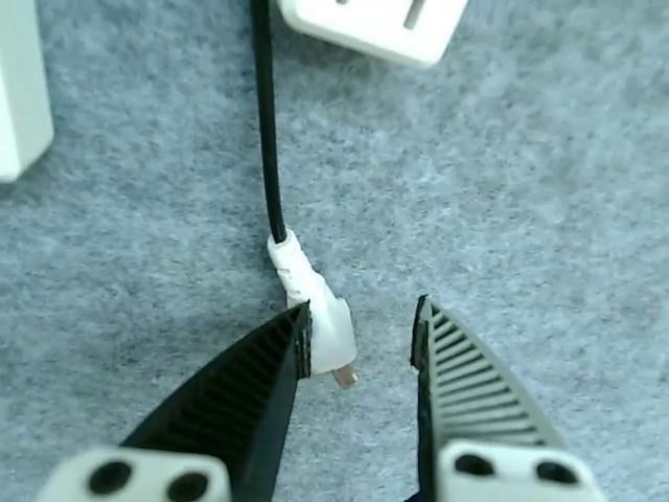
In camera coordinates, the white two-prong plug at pixel (316, 319) has a depth of 5.3 inches.
The distance separating the white two-prong plug at pixel (316, 319) and the white outlet socket at pixel (376, 21) is roughly 3.2 inches.
The surface at (613, 210) and the surface at (143, 250) sit about 5.0 inches from each other.
The distance from the camera to the white outlet socket at pixel (376, 21) comes out to 3.0 inches.
From the viewpoint of this photo, the surface at (143, 250) is 4.9 inches away.
The camera sees the surface at (613, 210) at a depth of 5.2 inches.
